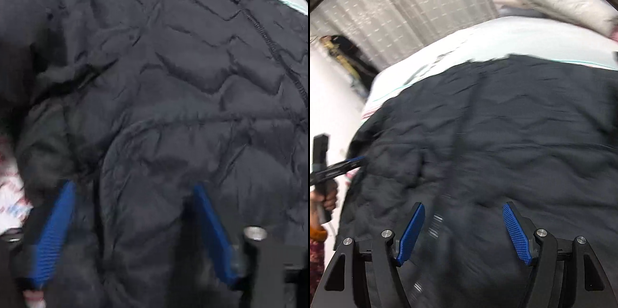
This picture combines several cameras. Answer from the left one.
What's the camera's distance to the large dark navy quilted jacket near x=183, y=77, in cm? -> 15.2 cm
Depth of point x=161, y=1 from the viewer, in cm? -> 18.1 cm
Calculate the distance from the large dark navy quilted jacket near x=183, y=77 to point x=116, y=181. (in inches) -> 3.1 in
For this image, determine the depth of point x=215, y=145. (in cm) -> 13.7 cm
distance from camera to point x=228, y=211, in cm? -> 9.0 cm
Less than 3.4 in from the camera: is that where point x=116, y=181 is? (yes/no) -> No
